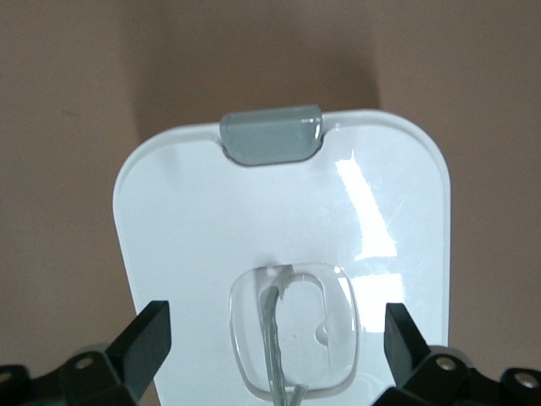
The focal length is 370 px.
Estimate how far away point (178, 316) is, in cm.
27.5
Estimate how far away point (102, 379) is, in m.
0.097
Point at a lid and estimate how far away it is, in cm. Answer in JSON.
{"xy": [281, 254], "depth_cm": 26.2}
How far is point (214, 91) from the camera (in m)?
0.377
